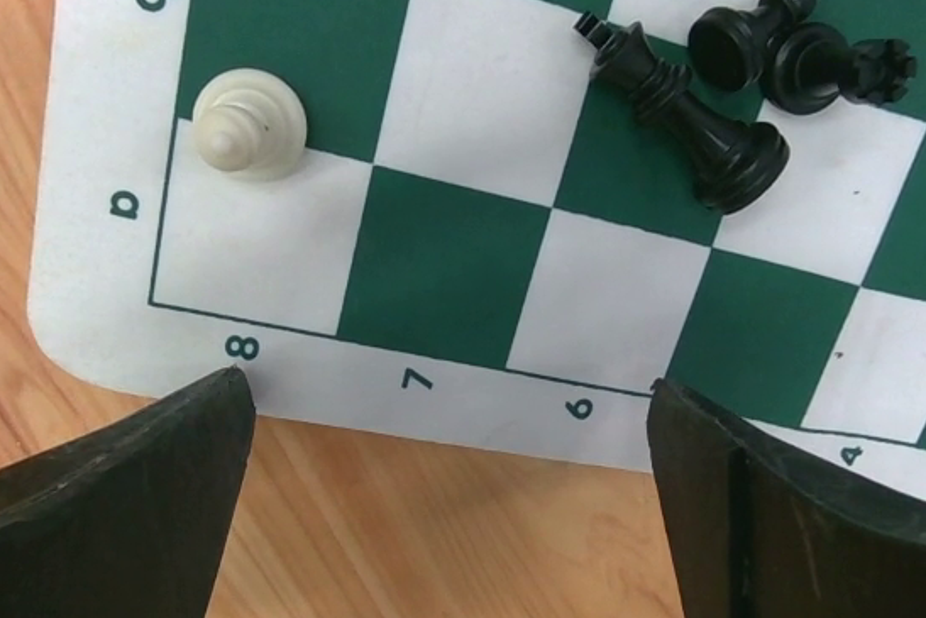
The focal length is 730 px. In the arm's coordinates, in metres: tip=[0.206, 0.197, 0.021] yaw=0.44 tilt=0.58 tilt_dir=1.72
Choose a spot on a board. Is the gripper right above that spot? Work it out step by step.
Board: pixel (454, 290)
Where the gripper would land: (441, 373)
Error right in the picture ≈ 0.003 m
Error up in the picture ≈ 0.018 m
Picture right, in the arm's axes = (cos(yaw), sin(yaw)) = (cos(0.44), sin(0.44)) = (0.905, 0.426)
Picture up, in the arm's axes = (-sin(yaw), cos(yaw)) = (-0.426, 0.905)
Move = error right · picture right + error up · picture up = 0.003 · (0.905, 0.426) + 0.018 · (-0.426, 0.905) = (-0.005, 0.018) m
Goal = tip + move = (0.206, 0.197) + (-0.005, 0.018) = (0.201, 0.215) m
Length of the move = √((-0.005)² + 0.018²) = 0.019 m
Lined up (within 0.02 m)? 0.019 < 0.02, so yes
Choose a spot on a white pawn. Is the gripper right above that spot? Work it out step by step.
White pawn: pixel (251, 121)
Where the gripper would land: (441, 373)
Error right in the picture ≈ -0.033 m
Error up in the picture ≈ 0.054 m
Picture right, in the arm's axes = (cos(yaw), sin(yaw)) = (cos(0.44), sin(0.44)) = (0.905, 0.426)
Picture up, in the arm's axes = (-sin(yaw), cos(yaw)) = (-0.426, 0.905)
Move = error right · picture right + error up · picture up = -0.033 · (0.905, 0.426) + 0.054 · (-0.426, 0.905) = (-0.053, 0.035) m
Goal = tip + move = (0.206, 0.197) + (-0.053, 0.035) = (0.153, 0.232) m
Length of the move = √((-0.053)² + 0.035²) = 0.064 m
Lined up (within 0.02 m)? 0.064 ≥ 0.02, so no
